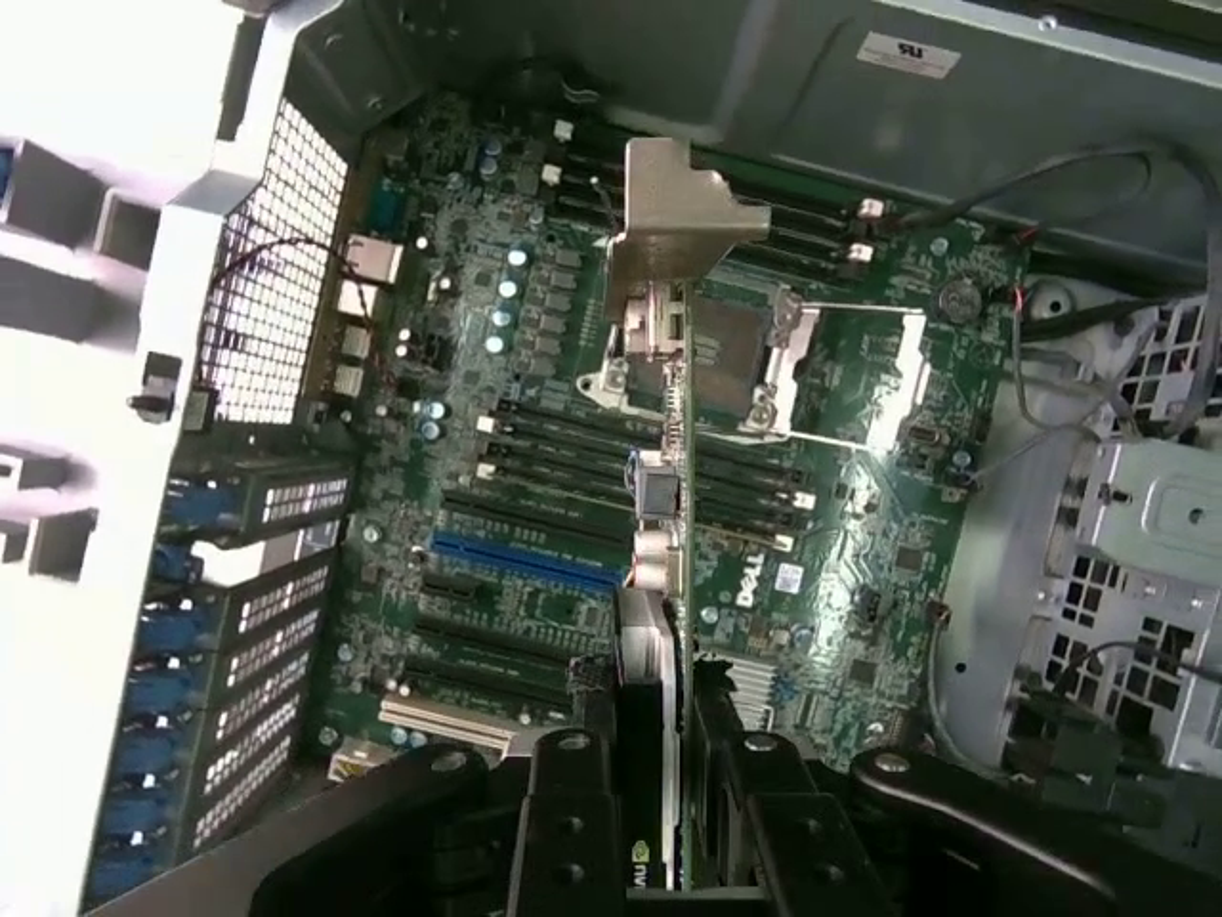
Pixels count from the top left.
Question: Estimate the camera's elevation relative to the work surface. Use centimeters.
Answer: 37.0

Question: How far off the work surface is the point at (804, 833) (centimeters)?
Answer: 28.8

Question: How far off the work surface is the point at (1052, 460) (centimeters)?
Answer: 0.0

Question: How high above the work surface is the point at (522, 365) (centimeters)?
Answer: 1.7

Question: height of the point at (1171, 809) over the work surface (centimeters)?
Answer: 9.3

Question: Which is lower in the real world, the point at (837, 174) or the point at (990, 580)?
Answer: point at (990, 580)

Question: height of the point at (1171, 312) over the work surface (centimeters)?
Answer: 2.6

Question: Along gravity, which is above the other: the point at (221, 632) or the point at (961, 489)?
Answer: point at (221, 632)

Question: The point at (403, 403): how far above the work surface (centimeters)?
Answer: 1.7

